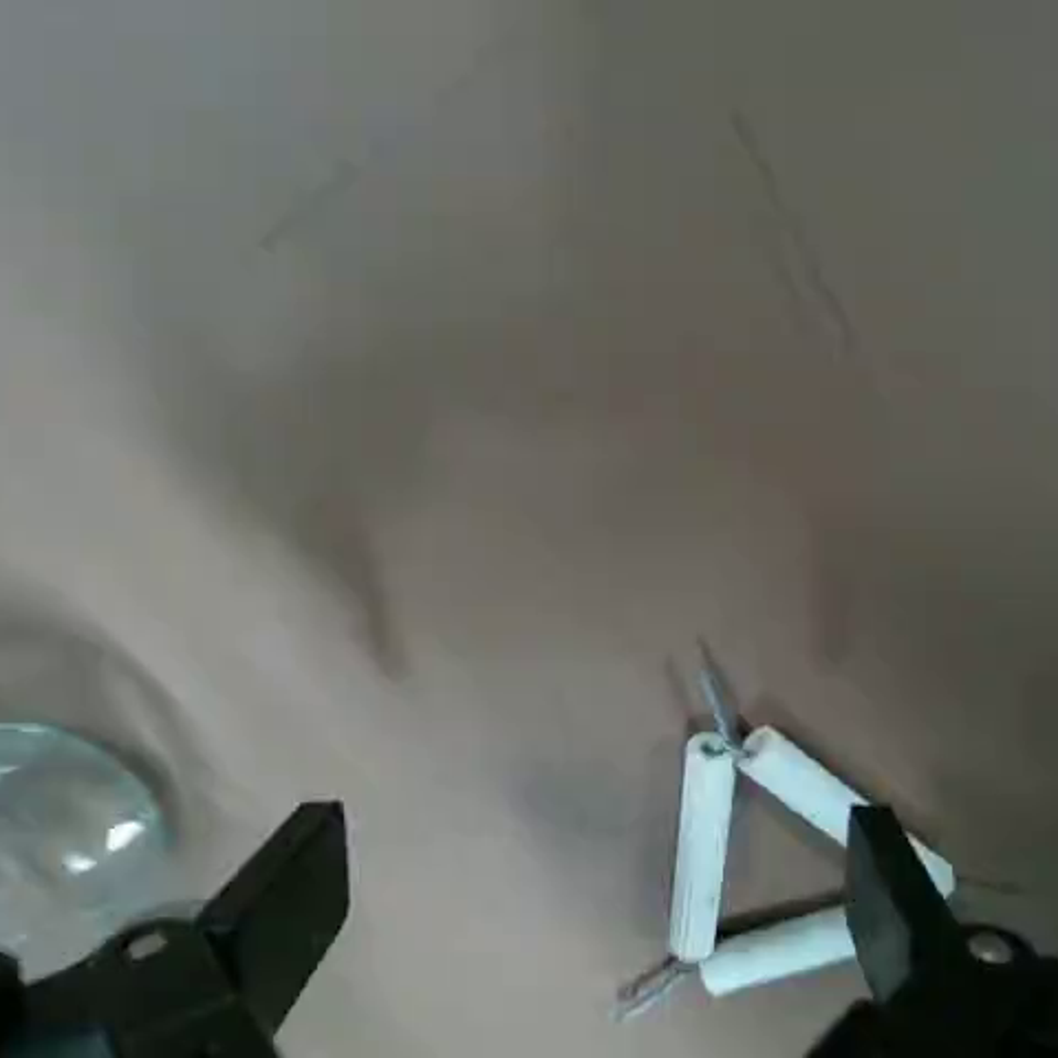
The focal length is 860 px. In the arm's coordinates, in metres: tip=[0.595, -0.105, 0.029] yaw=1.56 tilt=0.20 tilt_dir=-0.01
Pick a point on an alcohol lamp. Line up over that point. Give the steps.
Alcohol lamp: pixel (27, 805)
Spot straight below the gripper: (610, 737)
Error right in the image ≈ -0.131 m
Error up in the image ≈ -0.018 m
Image right, in the arm's axes = (cos(yaw), sin(yaw)) = (cos(1.56), sin(1.56)) = (0.011, 1.000)
Image up, in the arm's axes = (-sin(yaw), cos(yaw)) = (-1.000, 0.011)
Move = error right · image right + error up · image up = -0.131 · (0.011, 1.000) + (-0.018) · (-1.000, 0.011) = (0.017, -0.131) m
New position = tip + move = (0.595, -0.105) + (0.017, -0.131) = (0.612, -0.236) m
Length of the move = √(0.017² + (-0.131)²) = 0.132 m
Already lined up (within 0.02 m)? 0.132 ≥ 0.02, so no
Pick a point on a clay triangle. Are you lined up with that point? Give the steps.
Clay triangle: pixel (743, 871)
Spot straight below the gripper: (610, 737)
Error right in the image ≈ 0.029 m
Error up in the image ≈ -0.036 m
Image right, in the arm's axes = (cos(yaw), sin(yaw)) = (cos(1.56), sin(1.56)) = (0.011, 1.000)
Image up, in the arm's axes = (-sin(yaw), cos(yaw)) = (-1.000, 0.011)
Move = error right · image right + error up · image up = 0.029 · (0.011, 1.000) + (-0.036) · (-1.000, 0.011) = (0.036, 0.029) m
New position = tip + move = (0.595, -0.105) + (0.036, 0.029) = (0.631, -0.076) m
Length of the move = √(0.036² + 0.029²) = 0.046 m
Lined up (within 0.02 m)? 0.046 ≥ 0.02, so no
